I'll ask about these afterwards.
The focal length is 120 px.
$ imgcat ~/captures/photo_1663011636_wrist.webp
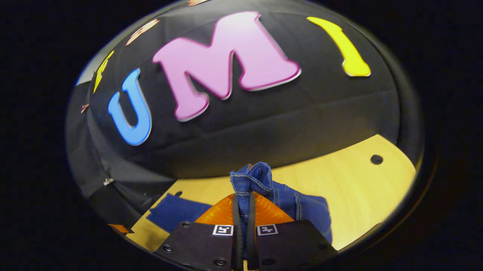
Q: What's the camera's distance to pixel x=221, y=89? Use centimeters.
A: ~27.1 centimeters
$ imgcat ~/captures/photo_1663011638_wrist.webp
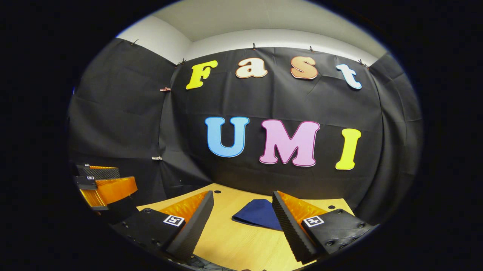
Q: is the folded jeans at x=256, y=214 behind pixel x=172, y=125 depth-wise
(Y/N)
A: N
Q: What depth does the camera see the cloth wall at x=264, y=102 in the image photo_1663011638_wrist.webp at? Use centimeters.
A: ~78.3 centimeters
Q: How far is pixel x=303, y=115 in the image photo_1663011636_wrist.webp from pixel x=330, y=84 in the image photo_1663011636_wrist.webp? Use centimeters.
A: ~13.3 centimeters
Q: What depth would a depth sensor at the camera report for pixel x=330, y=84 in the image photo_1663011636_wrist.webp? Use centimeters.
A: ~22.9 centimeters
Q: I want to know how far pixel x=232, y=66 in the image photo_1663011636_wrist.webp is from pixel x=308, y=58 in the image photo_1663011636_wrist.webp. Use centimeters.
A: ~19.4 centimeters
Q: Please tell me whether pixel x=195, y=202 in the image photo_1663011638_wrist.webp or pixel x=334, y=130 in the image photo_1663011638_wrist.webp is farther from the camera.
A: pixel x=334, y=130 in the image photo_1663011638_wrist.webp
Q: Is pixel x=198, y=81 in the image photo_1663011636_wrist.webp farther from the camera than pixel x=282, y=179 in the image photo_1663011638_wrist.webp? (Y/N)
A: N
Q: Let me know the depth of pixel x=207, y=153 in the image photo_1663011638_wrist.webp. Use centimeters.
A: ~94.5 centimeters
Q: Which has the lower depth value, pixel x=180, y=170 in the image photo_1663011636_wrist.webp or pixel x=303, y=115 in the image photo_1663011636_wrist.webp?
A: pixel x=303, y=115 in the image photo_1663011636_wrist.webp
